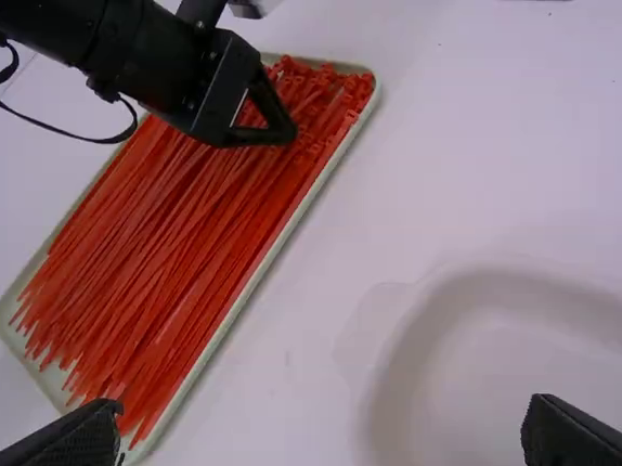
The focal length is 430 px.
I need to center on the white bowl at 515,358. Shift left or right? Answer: right
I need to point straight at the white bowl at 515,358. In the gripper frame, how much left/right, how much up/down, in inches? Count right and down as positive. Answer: [4.2, 3.0]
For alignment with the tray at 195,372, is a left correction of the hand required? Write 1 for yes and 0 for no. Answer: 1
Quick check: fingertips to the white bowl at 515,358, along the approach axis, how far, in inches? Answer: 4.6
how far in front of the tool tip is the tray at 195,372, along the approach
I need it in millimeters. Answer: 166
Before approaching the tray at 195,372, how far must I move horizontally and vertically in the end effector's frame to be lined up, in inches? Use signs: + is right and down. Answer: [-3.6, 5.0]
